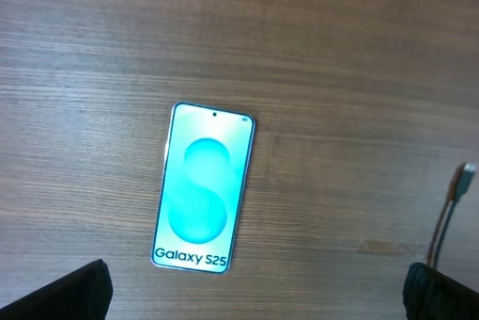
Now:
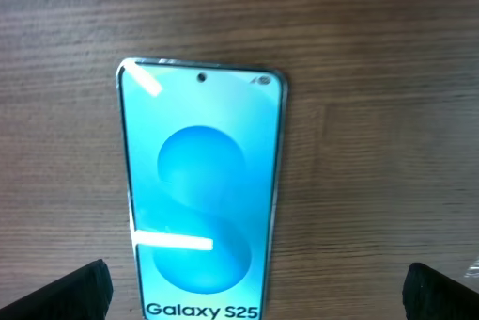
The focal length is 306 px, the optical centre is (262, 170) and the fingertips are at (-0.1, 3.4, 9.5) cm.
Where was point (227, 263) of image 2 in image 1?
[212, 223]
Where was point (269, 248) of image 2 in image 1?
[237, 216]
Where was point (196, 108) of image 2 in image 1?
[209, 129]
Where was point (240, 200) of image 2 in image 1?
[225, 183]
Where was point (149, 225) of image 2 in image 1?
[171, 194]
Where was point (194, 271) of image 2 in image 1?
[191, 227]
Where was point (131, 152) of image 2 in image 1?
[171, 148]
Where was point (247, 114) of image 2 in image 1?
[234, 135]
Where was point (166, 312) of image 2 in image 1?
[167, 255]
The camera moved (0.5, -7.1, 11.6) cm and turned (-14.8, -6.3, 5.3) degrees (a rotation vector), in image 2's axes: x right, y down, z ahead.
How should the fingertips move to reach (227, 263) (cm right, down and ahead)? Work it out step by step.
Same point in image 1: (212, 223)
Lens distortion: small
With the camera's turn undone = (212, 223) rotated by (14.8, 6.3, -5.3) degrees = (248, 146)
Shift in y = 146 - 263 = -117 px
Pixels from centre = 146 - 170 = -24 px
Depth = (focal length * move down - pixels from centre * move ahead) / shift = (306 * (-7.1) - (-24) * 11.6) / (-117) = (-2172.6 - (-278.4)) / (-117) = -1894.2 / (-117) = 16.2 cm
Right of the camera = (x - centre x) * depth / focal length = (227 - 262) * 16.2 / 306 = -1.9 cm
Down from the camera = (y - centre y) * depth / focal length = (263 - 170) * 16.2 / 306 = 4.9 cm
From the fingertips = (right, down, depth) - fingertips = (-1.9, 4.9, 16.2) - (-0.1, 3.4, 9.5) = (-1.8, 1.5, 6.7) cm
Between the fingers? no
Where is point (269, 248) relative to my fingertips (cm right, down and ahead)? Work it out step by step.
Same point in image 1: (237, 216)
Lens distortion: small
With the camera's turn undone = (237, 216) rotated by (14.8, 6.3, -5.3) degrees = (272, 137)
Shift in y = 137 - 248 = -111 px
Pixels from centre = 137 - 170 = -33 px
Depth = (focal length * move down - pixels from centre * move ahead) / shift = (306 * (-7.1) - (-33) * 11.6) / (-111) = (-2172.6 - (-382.8)) / (-111) = -1789.8 / (-111) = 16.1 cm
Right of the camera = (x - centre x) * depth / focal length = (269 - 262) * 16.1 / 306 = 0.4 cm
Down from the camera = (y - centre y) * depth / focal length = (248 - 170) * 16.1 / 306 = 4.1 cm
From the fingertips = (right, down, depth) - fingertips = (0.4, 4.1, 16.1) - (-0.1, 3.4, 9.5) = (0.5, 0.7, 6.6) cm
Between the fingers? no
